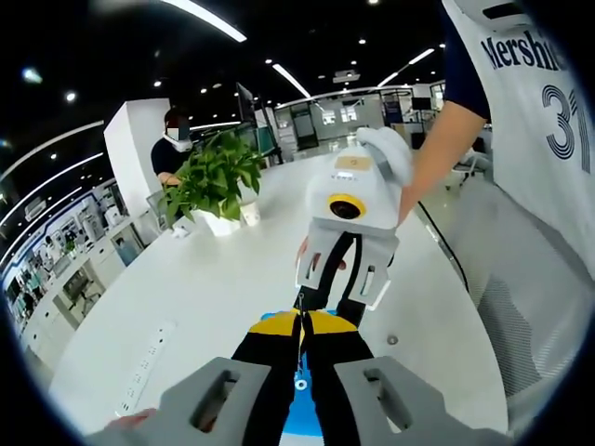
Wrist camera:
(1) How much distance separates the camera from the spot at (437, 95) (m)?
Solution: 3.865 m
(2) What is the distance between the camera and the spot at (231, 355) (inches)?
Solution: 10.0 in
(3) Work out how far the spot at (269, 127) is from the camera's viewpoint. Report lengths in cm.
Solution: 167.1 cm
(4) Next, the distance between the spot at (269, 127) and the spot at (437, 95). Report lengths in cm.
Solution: 576.1 cm
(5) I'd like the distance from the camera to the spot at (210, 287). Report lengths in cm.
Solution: 42.5 cm
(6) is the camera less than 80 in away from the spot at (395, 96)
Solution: Nope
